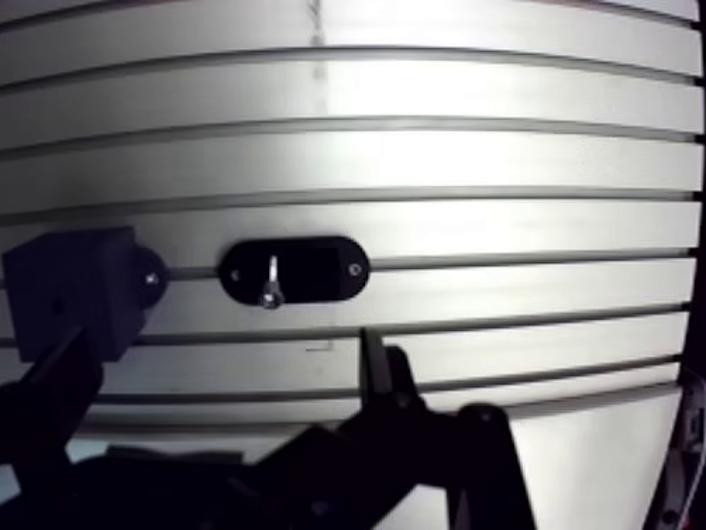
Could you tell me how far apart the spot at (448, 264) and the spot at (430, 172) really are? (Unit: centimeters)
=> Roughly 7.1 centimeters.
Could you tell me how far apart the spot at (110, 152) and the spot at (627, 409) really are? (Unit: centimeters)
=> Roughly 47.2 centimeters.
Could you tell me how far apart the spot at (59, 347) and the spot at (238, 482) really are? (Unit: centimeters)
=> Roughly 8.4 centimeters.
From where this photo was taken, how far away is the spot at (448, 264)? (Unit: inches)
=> Roughly 15.7 inches.
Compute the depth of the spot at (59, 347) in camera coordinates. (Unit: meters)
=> Roughly 0.142 meters.
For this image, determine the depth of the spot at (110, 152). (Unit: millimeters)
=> Roughly 348 millimeters.
